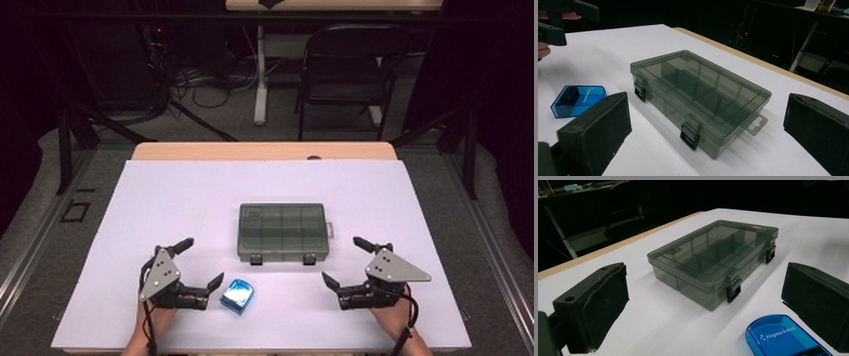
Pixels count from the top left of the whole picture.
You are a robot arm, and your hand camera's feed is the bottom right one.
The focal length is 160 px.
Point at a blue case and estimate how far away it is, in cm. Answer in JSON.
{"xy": [784, 337], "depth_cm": 14.3}
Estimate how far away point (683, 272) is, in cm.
20.4
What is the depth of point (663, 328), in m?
0.19
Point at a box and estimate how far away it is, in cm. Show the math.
Location: (714, 258)
Edge pixels: (671, 286), (777, 235)
Apparent size = √((777 − 671)² + (286 − 235)²) = 118 px
Real size ≈ 20.5 cm
Distance = focal length × real size ÷ apparent size = 160 × 20.5 ÷ 118 = 27.8 cm
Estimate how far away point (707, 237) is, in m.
0.35
